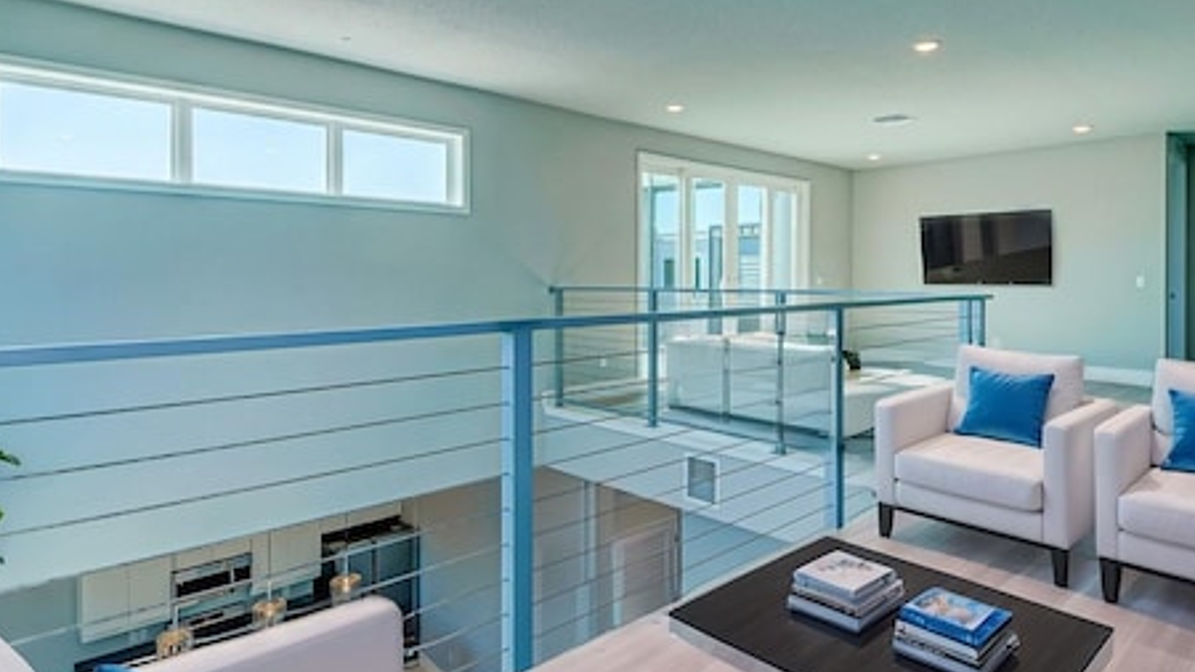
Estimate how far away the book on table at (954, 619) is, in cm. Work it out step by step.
Edge pixels: (907, 601), (1001, 633)
Physical size ≈ 21.4 cm
Apparent size = √((1001 − 907)² + (633 − 601)²) = 99 px
Focal length ≈ 730 px
Depth = focal length × physical size / apparent size = 730 × 21.4 / 99 = 157.8 cm
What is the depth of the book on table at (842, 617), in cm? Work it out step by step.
Edge pixels: (786, 605), (905, 592)
Physical size ≈ 28.3 cm
Apparent size = √((905 − 786)² + (605 − 592)²) = 120 px
Depth = focal length × physical size / apparent size = 730 × 28.3 / 120 = 172.2 cm
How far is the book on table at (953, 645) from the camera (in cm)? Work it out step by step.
Edge pixels: (892, 637), (1016, 640)
Physical size ≈ 25.9 cm
Apparent size = √((1016 − 892)² + (640 − 637)²) = 124 px
Depth = focal length × physical size / apparent size = 730 × 25.9 / 124 = 152.5 cm
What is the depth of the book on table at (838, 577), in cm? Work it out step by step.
Edge pixels: (792, 589), (898, 579)
Physical size ≈ 26.1 cm
Apparent size = √((898 − 792)² + (589 − 579)²) = 106 px
Depth = focal length × physical size / apparent size = 730 × 26.1 / 106 = 179.7 cm
